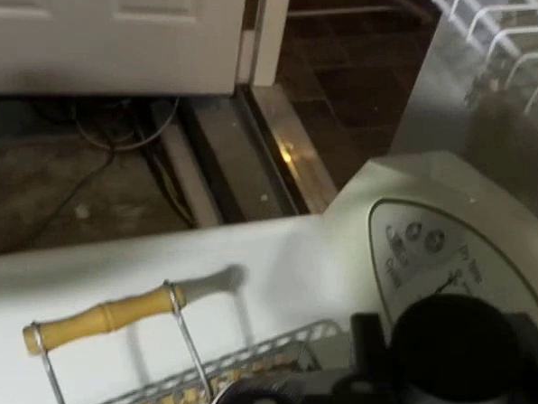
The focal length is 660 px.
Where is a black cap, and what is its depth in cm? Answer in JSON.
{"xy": [454, 349], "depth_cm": 14.2}
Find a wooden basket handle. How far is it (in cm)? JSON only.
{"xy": [101, 319], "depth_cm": 42.3}
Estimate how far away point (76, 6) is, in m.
1.711
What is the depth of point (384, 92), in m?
2.230
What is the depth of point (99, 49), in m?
1.833
